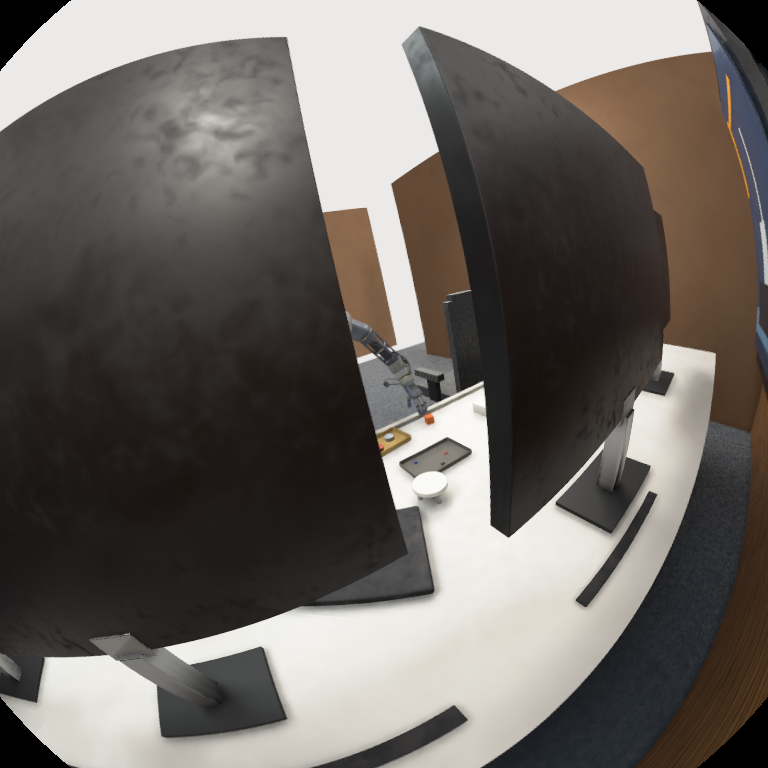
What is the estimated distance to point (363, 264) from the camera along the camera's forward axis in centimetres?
579.2

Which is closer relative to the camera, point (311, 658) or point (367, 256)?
point (311, 658)

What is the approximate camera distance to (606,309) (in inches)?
15.17

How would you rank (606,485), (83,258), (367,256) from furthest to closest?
(367,256) → (606,485) → (83,258)

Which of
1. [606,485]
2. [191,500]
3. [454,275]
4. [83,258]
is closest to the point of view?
[83,258]

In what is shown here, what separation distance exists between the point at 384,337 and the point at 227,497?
620.1cm

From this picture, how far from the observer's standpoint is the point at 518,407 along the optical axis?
299 millimetres

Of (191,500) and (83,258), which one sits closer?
(83,258)

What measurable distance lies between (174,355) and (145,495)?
14.1cm

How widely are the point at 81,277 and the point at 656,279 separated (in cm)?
116.3

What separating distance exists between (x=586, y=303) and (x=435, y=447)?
31.54 inches

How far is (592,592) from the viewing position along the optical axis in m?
0.384

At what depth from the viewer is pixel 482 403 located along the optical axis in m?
1.212

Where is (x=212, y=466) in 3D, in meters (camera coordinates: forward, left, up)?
(0.239, 0.160, -0.077)

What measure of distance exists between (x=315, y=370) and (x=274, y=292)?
81 mm

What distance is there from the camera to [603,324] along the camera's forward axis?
385 mm

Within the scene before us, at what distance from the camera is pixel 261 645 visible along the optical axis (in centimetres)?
42.5

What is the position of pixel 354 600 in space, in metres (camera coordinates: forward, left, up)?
(0.515, 0.062, -0.458)

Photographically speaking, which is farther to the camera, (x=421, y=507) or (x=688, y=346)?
(x=688, y=346)

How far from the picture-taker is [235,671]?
34.5 cm

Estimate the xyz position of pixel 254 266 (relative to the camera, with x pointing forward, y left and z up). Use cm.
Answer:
(22.6, 11.1, 10.1)

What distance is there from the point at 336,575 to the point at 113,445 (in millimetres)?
302

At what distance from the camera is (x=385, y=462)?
104.7 centimetres
